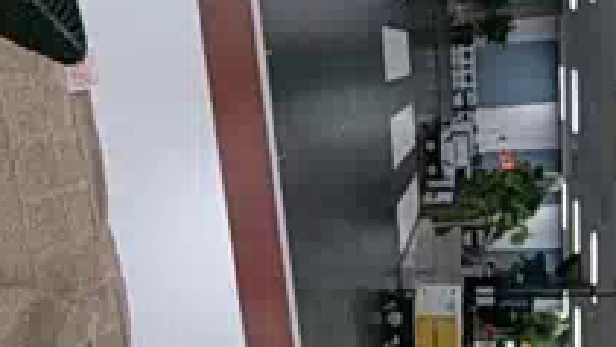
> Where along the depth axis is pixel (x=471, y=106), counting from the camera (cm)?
About 1211.7 centimetres.
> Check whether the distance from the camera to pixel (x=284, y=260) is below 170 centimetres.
no
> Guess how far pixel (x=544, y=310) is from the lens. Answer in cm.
I'd say 1314.3 centimetres.
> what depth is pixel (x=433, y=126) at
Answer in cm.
Pixel (x=433, y=126) sits about 1086.4 centimetres away.
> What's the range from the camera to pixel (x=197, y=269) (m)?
0.520 metres from the camera.
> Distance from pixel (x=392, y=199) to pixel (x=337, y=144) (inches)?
Close to 89.1 inches.
